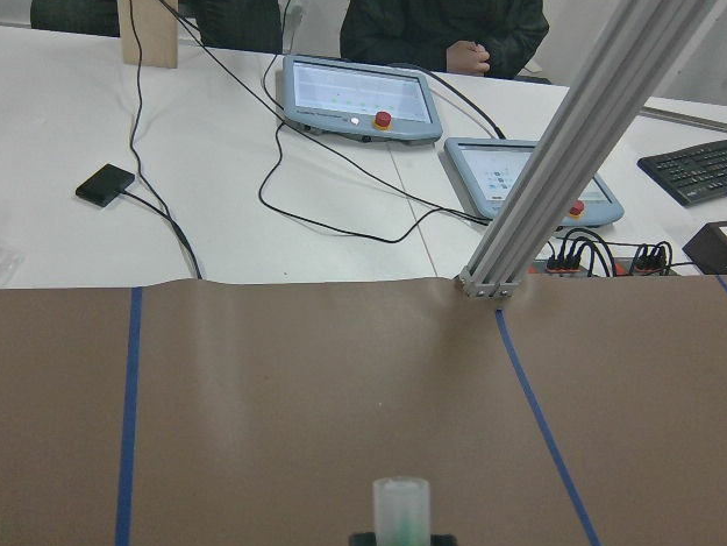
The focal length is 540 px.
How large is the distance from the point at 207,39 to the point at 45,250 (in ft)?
2.250

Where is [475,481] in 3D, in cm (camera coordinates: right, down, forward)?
(10.4, 19.4, 50.3)

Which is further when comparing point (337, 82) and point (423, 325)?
point (337, 82)

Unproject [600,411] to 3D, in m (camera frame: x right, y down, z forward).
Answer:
(0.259, 0.151, 0.588)

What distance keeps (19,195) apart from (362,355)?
0.530m

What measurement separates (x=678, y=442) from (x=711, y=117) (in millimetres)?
1170

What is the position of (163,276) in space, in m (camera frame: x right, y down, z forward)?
(-0.259, 0.005, 0.699)

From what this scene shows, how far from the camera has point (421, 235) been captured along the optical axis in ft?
2.837

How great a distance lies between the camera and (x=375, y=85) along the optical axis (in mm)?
1070

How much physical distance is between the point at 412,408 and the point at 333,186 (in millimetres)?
461

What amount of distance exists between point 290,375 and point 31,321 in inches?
9.62

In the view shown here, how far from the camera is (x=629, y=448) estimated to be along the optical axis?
565mm

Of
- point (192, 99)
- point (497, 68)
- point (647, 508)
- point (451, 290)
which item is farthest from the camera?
point (497, 68)

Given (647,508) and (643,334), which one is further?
(643,334)

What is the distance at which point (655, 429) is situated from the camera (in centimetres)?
59.0

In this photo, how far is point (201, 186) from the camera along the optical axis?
0.823m

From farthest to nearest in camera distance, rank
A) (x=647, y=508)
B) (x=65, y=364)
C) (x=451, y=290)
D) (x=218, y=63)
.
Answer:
(x=218, y=63) > (x=451, y=290) > (x=647, y=508) > (x=65, y=364)

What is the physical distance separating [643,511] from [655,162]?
0.876m

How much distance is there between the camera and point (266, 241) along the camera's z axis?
780 mm

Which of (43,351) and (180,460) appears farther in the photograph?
(43,351)

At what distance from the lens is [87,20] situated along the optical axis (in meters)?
1.031

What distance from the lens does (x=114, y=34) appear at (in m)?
1.073

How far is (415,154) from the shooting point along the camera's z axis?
1.004 metres
